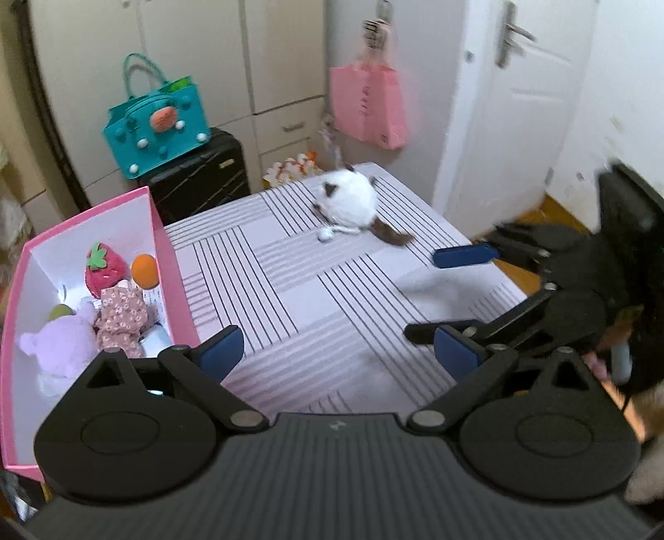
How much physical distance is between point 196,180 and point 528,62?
113.8cm

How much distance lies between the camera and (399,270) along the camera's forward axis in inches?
14.55

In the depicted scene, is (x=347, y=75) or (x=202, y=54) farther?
(x=347, y=75)

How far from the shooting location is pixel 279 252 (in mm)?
385

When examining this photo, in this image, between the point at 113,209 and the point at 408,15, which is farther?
the point at 408,15

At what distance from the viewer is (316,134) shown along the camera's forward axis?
1.26 metres

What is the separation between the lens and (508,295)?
0.34 meters

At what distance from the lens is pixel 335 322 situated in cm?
31.9

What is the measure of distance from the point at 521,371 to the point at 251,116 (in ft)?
3.92

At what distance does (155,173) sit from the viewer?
76.2 cm

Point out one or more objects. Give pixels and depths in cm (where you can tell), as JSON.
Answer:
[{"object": "orange ball", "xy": [145, 270], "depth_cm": 32.1}, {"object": "floral-print fabric doll", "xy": [123, 318], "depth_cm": 23.1}, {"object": "pink cardboard box", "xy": [160, 249]}, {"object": "red strawberry plush", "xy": [104, 270], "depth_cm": 29.0}, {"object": "lilac plush animal", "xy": [62, 345]}]

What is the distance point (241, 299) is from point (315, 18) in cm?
112.1

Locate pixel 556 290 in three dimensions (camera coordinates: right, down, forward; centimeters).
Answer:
(13.9, 2.2, 15.8)

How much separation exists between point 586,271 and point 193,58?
1087 mm

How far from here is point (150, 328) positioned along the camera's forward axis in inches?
11.07

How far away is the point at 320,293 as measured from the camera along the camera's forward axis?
1.128ft

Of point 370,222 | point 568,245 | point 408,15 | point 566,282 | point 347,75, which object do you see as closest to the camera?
point 566,282

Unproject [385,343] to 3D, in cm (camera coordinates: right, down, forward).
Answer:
(5.1, 8.8, 30.2)
